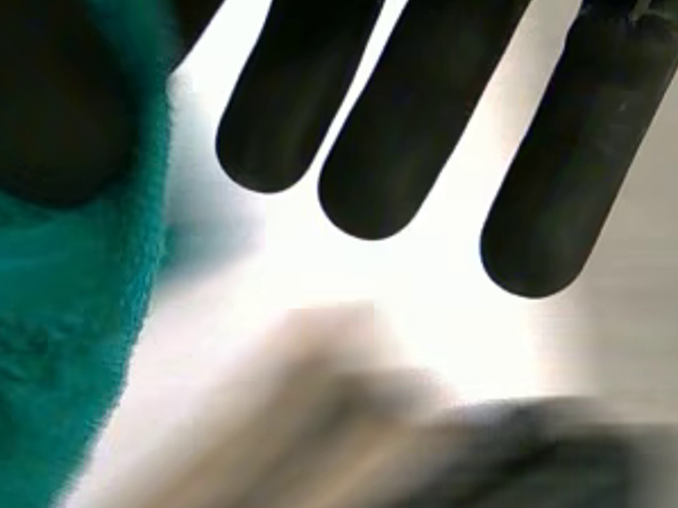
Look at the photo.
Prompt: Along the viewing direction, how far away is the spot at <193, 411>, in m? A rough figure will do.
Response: 0.34

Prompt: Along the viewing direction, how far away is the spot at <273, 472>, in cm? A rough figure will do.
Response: 33

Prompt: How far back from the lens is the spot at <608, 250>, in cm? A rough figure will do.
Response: 62

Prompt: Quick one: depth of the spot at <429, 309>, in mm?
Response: 526

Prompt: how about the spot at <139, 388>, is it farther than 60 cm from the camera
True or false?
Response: False.

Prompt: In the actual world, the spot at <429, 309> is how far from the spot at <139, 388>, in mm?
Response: 242

